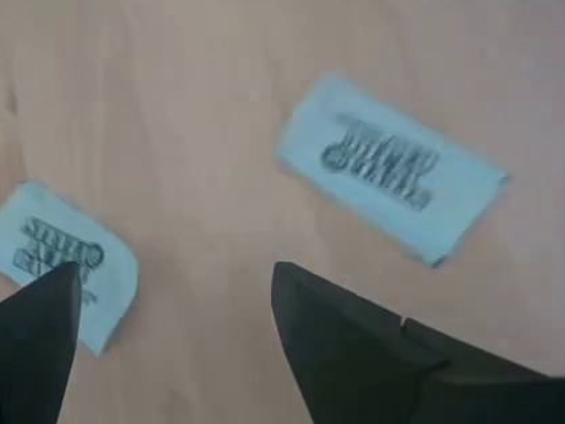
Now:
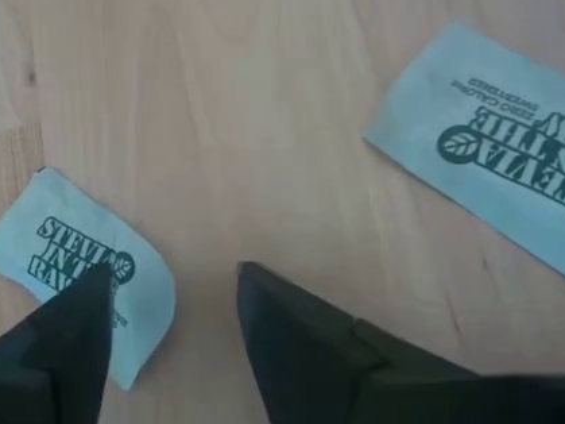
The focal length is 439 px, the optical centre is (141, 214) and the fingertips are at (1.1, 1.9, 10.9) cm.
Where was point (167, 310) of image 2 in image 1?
[130, 288]
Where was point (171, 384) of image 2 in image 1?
[137, 345]
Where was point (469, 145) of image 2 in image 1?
[342, 158]
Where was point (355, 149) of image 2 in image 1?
[267, 163]
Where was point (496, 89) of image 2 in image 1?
[357, 119]
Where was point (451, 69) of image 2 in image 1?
[327, 105]
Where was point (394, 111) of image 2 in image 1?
[292, 134]
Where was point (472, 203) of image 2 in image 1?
[347, 199]
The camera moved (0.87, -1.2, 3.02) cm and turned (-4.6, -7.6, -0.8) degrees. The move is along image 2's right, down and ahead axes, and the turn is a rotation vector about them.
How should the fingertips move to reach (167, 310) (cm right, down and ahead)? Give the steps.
Same point in image 1: (130, 288)
Lens distortion: small
Corrected for the turn = (130, 288) rotated by (4.6, 7.6, 0.8) degrees = (187, 253)
Disparity in y = 253 - 310 = -57 px
Pixels from centre = 253 - 214 = 39 px
Depth = (focal length * move down - pixels from centre * move ahead) / disparity = (439 * (-1.2) - 39 * 3.02) / (-57) = (-526.8 - 117.78) / (-57) = -644.58 / (-57) = 11.3 cm
Right of the camera = (x - centre x) * depth / focal length = (167 - 141) * 11.3 / 439 = 0.7 cm
Down from the camera = (y - centre y) * depth / focal length = (310 - 214) * 11.3 / 439 = 2.5 cm
Offset = (right, down, depth) - fingertips = (0.7, 2.5, 11.3) - (1.1, 1.9, 10.9) = (-0.4, 0.6, 0.4) cm
Between the fingers? yes
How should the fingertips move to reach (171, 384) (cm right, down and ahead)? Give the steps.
Same point in image 1: (137, 345)
Lens distortion: small
Corrected for the turn = (137, 345) rotated by (4.6, 7.6, 0.8) degrees = (193, 309)
Disparity in y = 309 - 384 = -75 px
Pixels from centre = 309 - 214 = 95 px
Depth = (focal length * move down - pixels from centre * move ahead) / disparity = (439 * (-1.2) - 95 * 3.02) / (-75) = (-526.8 - 286.9) / (-75) = -813.7 / (-75) = 10.8 cm
Right of the camera = (x - centre x) * depth / focal length = (171 - 141) * 10.8 / 439 = 0.7 cm
Down from the camera = (y - centre y) * depth / focal length = (384 - 214) * 10.8 / 439 = 4.2 cm
Offset = (right, down, depth) - fingertips = (0.7, 4.2, 10.8) - (1.1, 1.9, 10.9) = (-0.4, 2.3, -0.1) cm
Between the fingers? no
